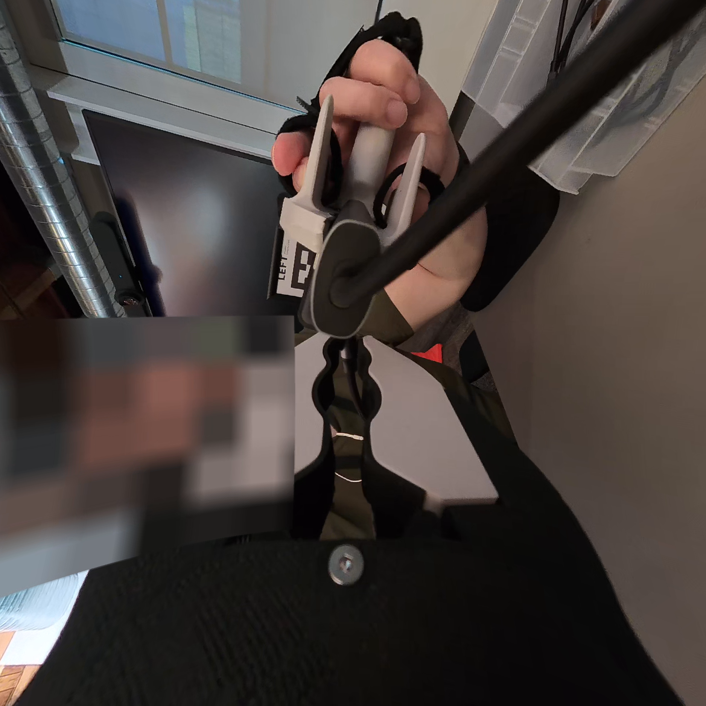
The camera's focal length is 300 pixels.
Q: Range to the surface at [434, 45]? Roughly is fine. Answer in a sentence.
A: In this image, the depth of the surface at [434, 45] is roughly 2.03 metres.
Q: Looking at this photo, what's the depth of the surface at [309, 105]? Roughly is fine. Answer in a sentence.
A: The camera's distance to the surface at [309, 105] comes out to 0.15 metres.
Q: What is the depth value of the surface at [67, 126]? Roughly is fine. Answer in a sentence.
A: Seen from the camera, the surface at [67, 126] lies at a depth of 2.14 metres.
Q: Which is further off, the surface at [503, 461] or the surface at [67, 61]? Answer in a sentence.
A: Depth comparison of the surface at [503, 461] and the surface at [67, 61]: the farther is the surface at [67, 61].
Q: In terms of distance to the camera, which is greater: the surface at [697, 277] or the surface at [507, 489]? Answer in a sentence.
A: As for the surface at [697, 277] and the surface at [507, 489], the farther away is the surface at [697, 277].
